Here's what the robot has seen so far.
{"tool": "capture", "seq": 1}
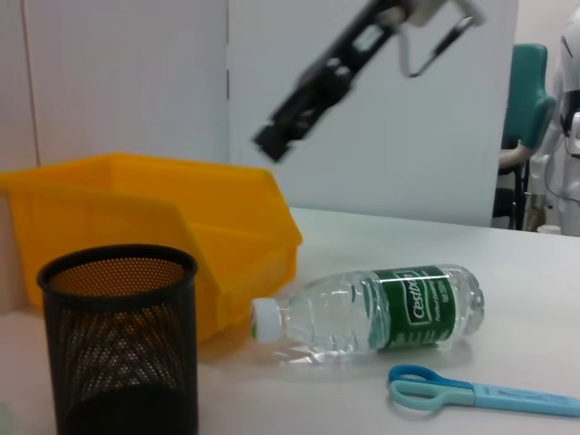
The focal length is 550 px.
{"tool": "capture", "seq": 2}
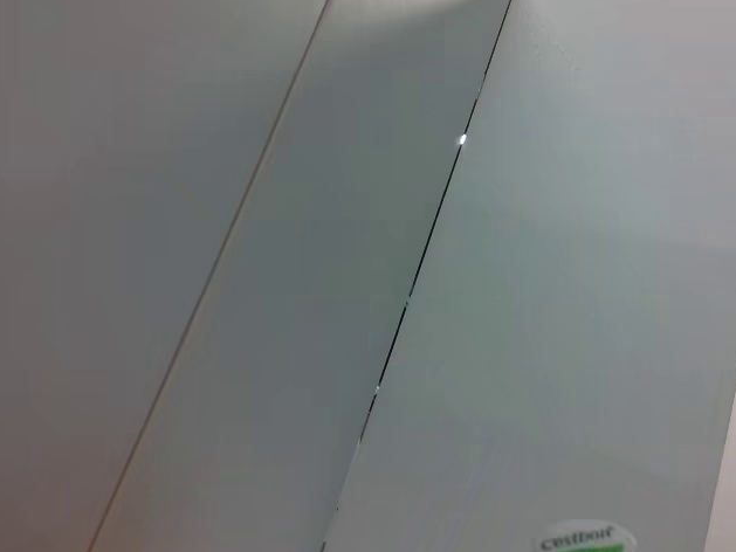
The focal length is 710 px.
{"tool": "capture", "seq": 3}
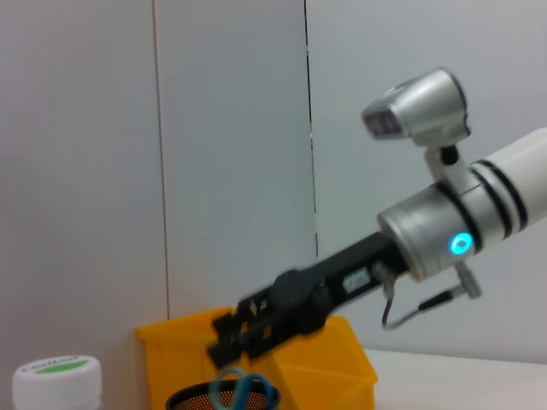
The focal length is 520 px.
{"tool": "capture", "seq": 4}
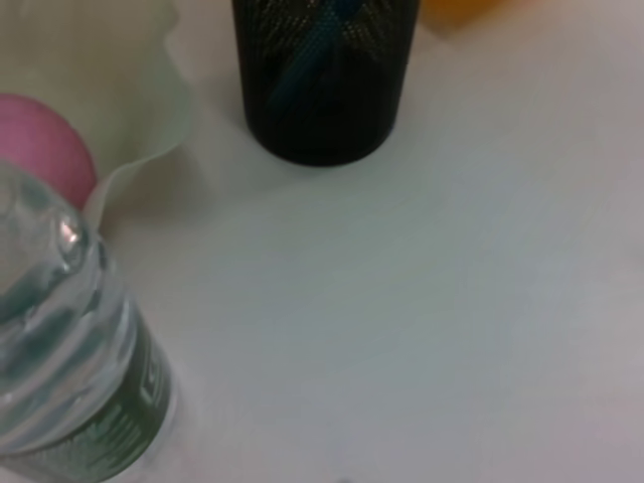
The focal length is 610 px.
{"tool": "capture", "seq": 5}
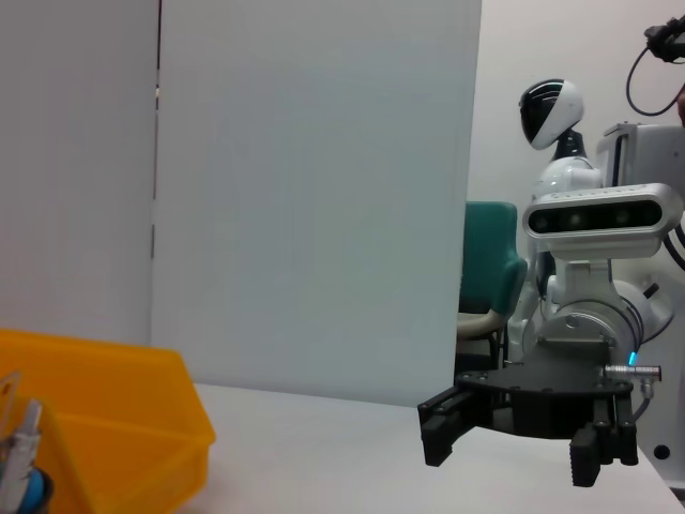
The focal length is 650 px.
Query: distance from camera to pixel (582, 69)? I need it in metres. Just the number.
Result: 2.552
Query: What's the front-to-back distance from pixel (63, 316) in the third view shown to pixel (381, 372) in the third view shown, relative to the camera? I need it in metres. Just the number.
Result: 0.272
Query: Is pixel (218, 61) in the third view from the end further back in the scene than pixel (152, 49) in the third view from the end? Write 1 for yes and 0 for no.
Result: 1
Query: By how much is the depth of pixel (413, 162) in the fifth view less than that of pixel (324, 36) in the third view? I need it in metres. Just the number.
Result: 0.153
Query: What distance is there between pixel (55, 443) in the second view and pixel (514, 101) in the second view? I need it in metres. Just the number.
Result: 0.792
